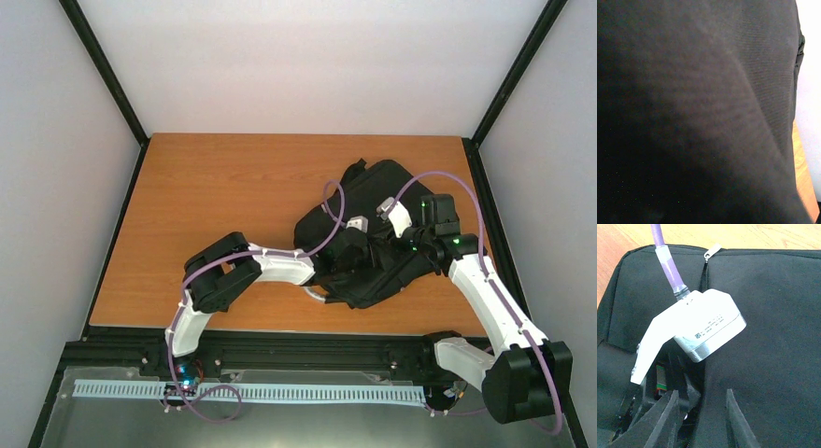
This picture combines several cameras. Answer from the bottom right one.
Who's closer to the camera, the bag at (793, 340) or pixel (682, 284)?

pixel (682, 284)

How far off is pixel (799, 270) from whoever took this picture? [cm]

19.4

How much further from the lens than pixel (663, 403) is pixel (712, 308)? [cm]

2.4

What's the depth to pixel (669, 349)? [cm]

16.9

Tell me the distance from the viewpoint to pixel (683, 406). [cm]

10.9

